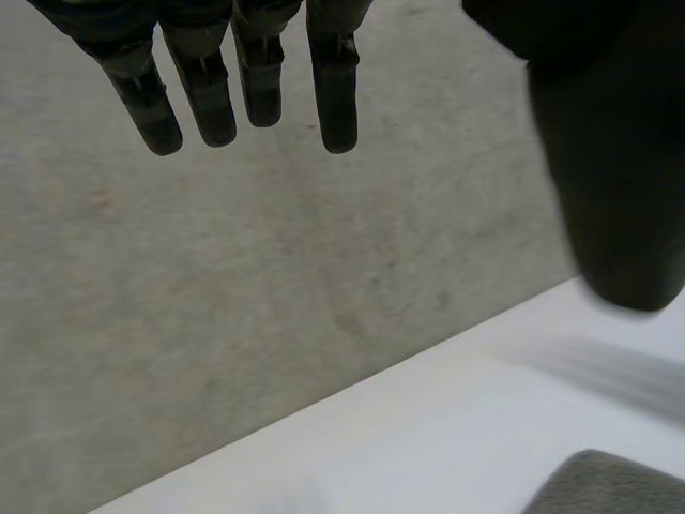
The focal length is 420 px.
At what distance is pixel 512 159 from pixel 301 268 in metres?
0.455

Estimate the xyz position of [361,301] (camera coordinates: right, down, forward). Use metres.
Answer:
(0.030, 0.069, 0.712)

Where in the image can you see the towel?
(615, 487)

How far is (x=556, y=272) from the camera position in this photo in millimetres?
844

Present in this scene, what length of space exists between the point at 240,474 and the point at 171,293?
0.272 meters

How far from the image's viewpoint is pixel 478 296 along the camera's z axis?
0.788m

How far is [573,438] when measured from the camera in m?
0.478

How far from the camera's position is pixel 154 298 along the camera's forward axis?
1.993 feet

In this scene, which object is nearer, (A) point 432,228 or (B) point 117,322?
(B) point 117,322

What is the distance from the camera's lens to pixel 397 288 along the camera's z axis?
2.403 feet

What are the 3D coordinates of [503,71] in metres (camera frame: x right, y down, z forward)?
(0.298, -0.353, 0.777)

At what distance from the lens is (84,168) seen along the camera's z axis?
1.866ft

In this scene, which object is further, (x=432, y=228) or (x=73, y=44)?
(x=432, y=228)

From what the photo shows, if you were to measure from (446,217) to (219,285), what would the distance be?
40.8 cm

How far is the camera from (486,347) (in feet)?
2.314

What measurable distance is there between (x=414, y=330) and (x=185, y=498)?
1.421 ft

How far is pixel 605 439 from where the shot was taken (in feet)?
1.531
